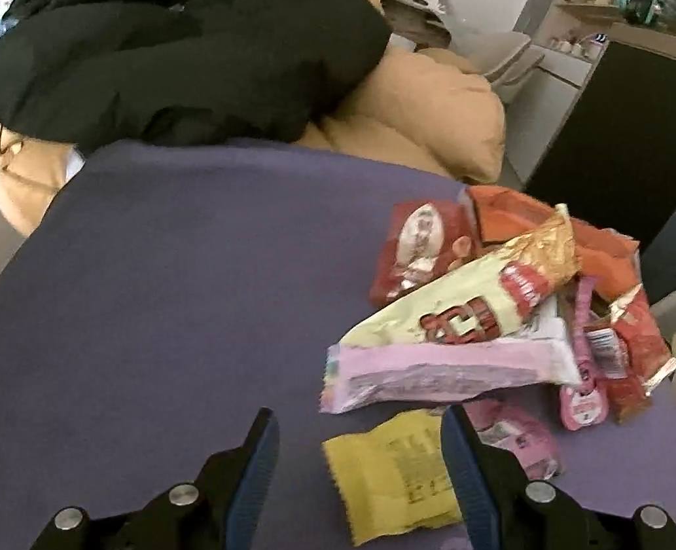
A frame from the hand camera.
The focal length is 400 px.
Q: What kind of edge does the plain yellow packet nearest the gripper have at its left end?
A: A jagged, zigzag edge
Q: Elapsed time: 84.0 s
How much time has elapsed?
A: The elapsed time is 84.0 seconds.
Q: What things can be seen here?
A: Gripper fingers, snack packets, purple surface, black padded fabric, tan cushioned item, chair, cabinet
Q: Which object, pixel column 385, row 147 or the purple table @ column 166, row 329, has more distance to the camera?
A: Pixel column 385, row 147.
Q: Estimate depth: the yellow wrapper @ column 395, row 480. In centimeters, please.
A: Around 13.4 cm.
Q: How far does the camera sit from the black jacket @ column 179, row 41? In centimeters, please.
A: Around 35.3 cm.
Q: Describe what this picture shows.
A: A two-fingered gripper faces a purple surface with a pile of colorful snack packets on the right, with dark and tan padded fabric behind it.
